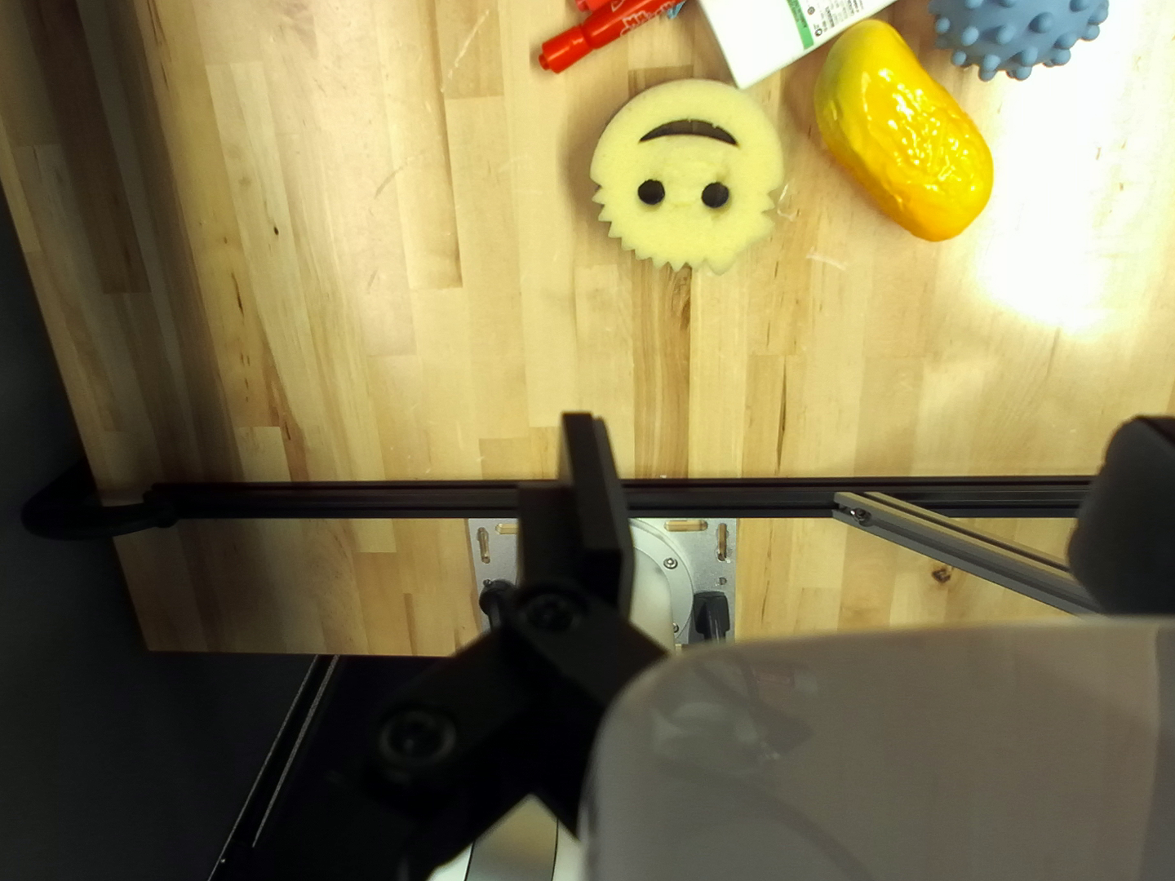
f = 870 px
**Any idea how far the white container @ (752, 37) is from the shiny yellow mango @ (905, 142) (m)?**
That's roughly 0.093m.

